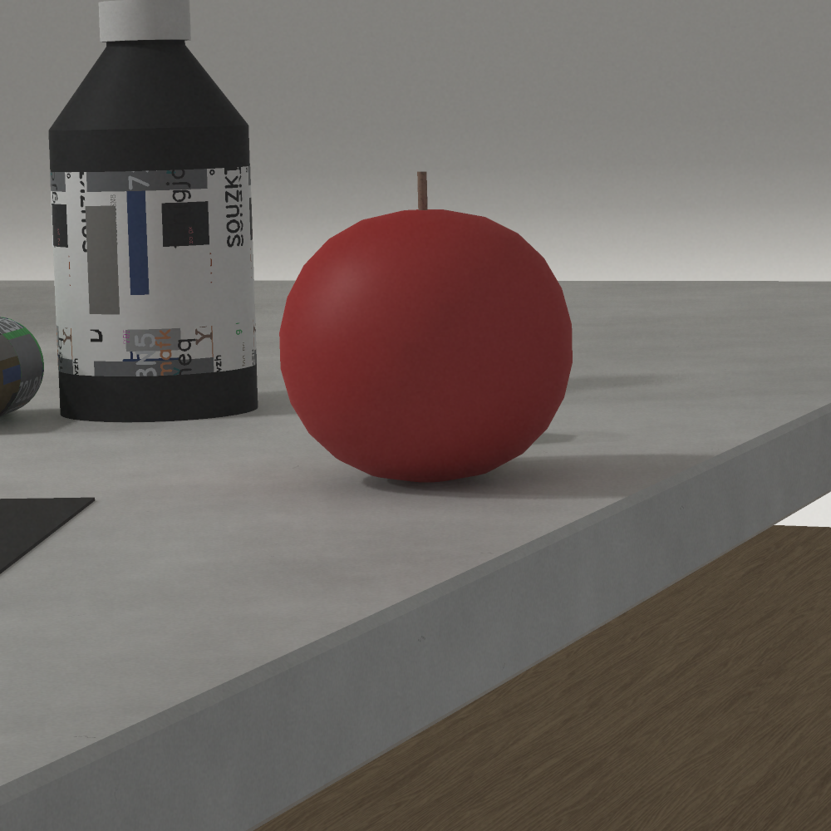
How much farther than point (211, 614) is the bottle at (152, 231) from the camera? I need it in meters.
0.327 meters
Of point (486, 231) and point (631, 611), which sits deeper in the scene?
point (631, 611)
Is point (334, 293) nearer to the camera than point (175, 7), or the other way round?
point (334, 293)
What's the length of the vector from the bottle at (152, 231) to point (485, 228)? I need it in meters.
0.194 meters
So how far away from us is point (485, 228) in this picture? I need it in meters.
0.698 meters
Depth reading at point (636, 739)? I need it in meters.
3.422 meters
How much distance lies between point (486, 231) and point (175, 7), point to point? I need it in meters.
0.222 meters
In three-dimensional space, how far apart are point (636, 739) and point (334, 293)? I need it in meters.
2.787 meters
